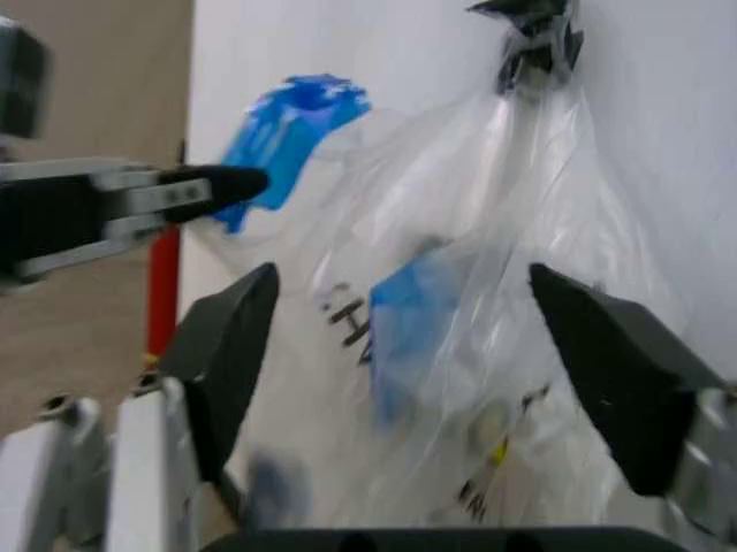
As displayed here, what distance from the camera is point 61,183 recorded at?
173 mm

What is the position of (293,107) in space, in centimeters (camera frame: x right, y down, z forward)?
(-4.2, -7.6, 22.0)

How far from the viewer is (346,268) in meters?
0.468

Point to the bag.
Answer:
(461, 300)

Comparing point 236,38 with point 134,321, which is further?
point 134,321

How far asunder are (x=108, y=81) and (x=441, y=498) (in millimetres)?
2160

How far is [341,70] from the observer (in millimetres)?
473

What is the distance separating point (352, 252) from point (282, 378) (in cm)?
20.9

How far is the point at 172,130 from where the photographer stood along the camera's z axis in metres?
2.031

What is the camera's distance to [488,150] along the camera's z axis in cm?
31.9

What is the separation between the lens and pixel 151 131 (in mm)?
1974

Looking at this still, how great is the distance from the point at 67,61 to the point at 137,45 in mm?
303

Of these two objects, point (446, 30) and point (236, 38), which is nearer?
point (446, 30)

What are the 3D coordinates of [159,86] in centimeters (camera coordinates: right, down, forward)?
(-107.0, -75.6, 194.9)

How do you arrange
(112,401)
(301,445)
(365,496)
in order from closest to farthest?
(365,496) → (301,445) → (112,401)

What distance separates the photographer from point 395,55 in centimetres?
41.0

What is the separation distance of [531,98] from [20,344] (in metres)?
1.400

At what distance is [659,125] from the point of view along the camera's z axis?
246mm
